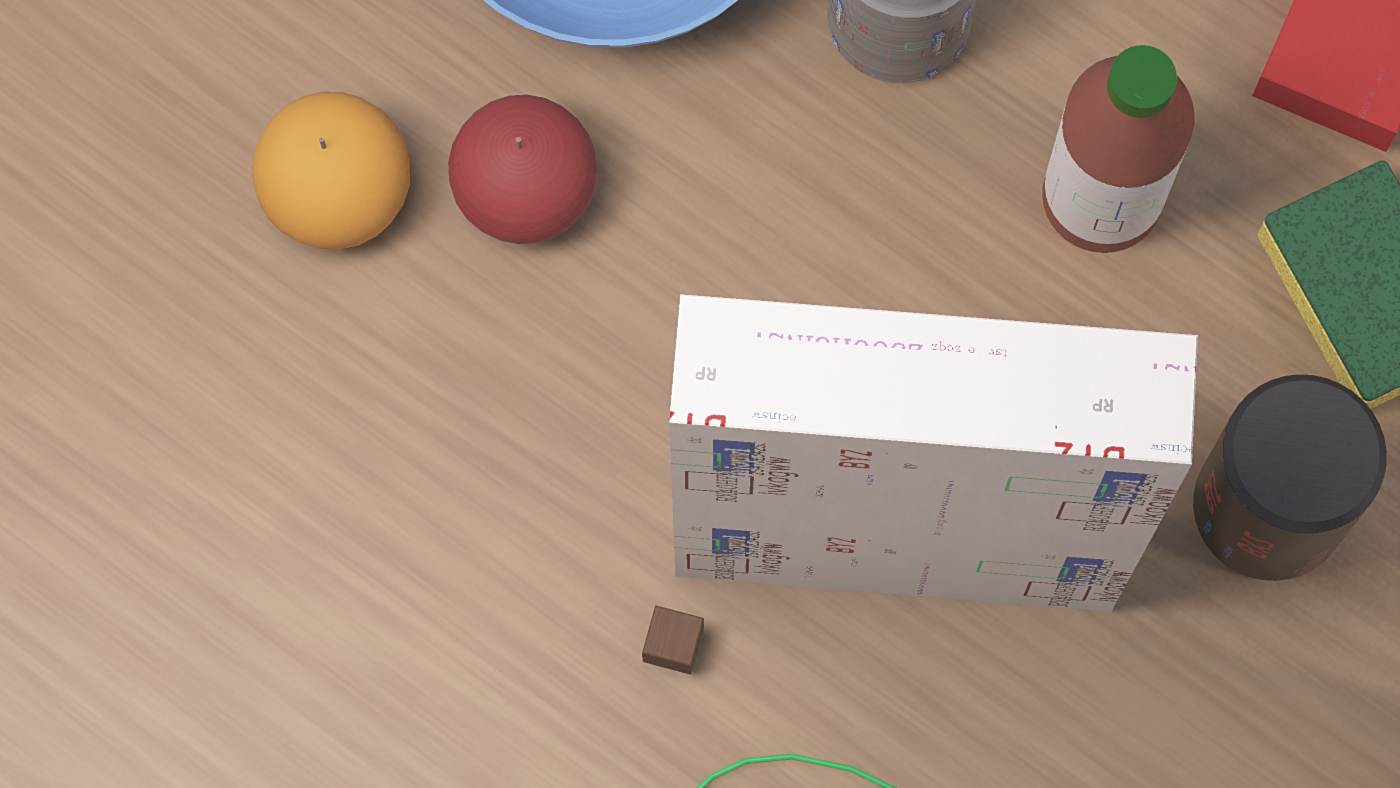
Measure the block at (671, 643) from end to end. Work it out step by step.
Real span ≈ 2.7 cm
Edge pixels: (665, 667), (680, 612)
Apparent span = sqrt((680 - 665)^2 + (667 - 612)^2) = 57 px
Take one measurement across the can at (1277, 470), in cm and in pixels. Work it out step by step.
Real span ≈ 7.2 cm
Edge pixels: (1220, 435), (1357, 520)
Apparent span = sqrt((1357 - 1220)^2 + (520 - 435)^2) = 161 px
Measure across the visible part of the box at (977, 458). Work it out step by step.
Real span ≈ 20.9 cm
Edge pixels: (670, 435), (1185, 475)
Apparent span = sqrt((1185 - 670)^2 + (475 - 435)^2) = 517 px
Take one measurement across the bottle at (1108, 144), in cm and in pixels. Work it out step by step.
Real span ≈ 5.7 cm
Edge pixels: (1059, 128), (1178, 168)
Apparent span = sqrt((1178 - 1059)^2 + (168 - 128)^2) = 126 px
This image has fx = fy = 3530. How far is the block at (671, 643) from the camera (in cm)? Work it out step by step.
Depth = focal length * real span / apparent span = 3530 * 2.7 / 57 = 167.2 cm
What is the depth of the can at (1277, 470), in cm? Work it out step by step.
Depth = focal length * real span / apparent span = 3530 * 7.2 / 161 = 157.9 cm
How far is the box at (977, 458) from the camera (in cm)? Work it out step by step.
Depth = focal length * real span / apparent span = 3530 * 20.9 / 517 = 142.7 cm
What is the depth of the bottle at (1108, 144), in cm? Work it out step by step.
Depth = focal length * real span / apparent span = 3530 * 5.7 / 126 = 159.7 cm
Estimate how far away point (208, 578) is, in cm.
168.9
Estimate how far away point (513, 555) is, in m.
1.69
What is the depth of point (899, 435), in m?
1.41
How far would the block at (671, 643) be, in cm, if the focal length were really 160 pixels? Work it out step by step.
Depth = focal length * real span / apparent span = 160 * 2.7 / 57 = 7.6 cm
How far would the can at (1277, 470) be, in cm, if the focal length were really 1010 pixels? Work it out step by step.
Depth = focal length * real span / apparent span = 1010 * 7.2 / 161 = 45.2 cm
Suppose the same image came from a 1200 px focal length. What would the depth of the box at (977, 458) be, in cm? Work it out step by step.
Depth = focal length * real span / apparent span = 1200 * 20.9 / 517 = 48.5 cm
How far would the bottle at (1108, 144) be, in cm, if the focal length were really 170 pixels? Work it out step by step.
Depth = focal length * real span / apparent span = 170 * 5.7 / 126 = 7.7 cm
